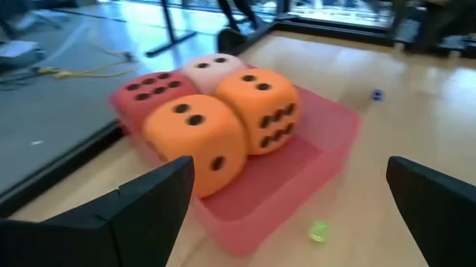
If the camera panned right, would the red die at <145, 92>'s distance from the centre of the view grow? Answer: Yes.
To find the red die at <145, 92> in a copy of this photo rotated 180 degrees, should you look on the left or right? Answer: Right.
